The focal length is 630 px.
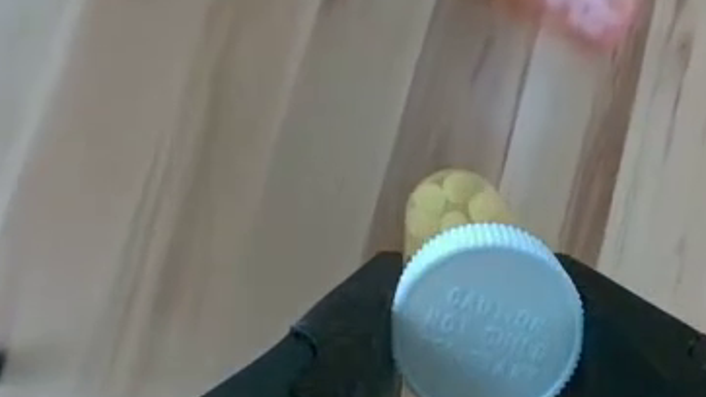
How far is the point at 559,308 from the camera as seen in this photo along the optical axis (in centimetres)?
7.9

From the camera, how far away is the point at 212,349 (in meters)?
0.24

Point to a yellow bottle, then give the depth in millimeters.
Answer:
[485,318], 80 millimeters

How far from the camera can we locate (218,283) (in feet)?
0.80

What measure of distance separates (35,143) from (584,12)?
219 mm

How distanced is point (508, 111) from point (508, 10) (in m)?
0.04

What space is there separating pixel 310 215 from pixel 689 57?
0.16m

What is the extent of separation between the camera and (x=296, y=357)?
70 mm

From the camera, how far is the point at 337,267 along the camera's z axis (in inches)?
9.50

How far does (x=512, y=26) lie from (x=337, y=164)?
0.09 m

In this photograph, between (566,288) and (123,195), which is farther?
(123,195)

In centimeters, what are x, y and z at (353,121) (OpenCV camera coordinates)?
(0.1, -3.0, 24.7)

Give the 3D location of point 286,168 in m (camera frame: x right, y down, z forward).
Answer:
(-0.024, -0.012, 0.247)

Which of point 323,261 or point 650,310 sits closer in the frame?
point 650,310

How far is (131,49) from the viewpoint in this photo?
0.841ft

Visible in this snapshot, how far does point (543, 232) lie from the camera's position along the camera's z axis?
0.24m

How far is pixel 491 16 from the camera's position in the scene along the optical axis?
0.810 feet

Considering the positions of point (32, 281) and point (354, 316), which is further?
point (32, 281)
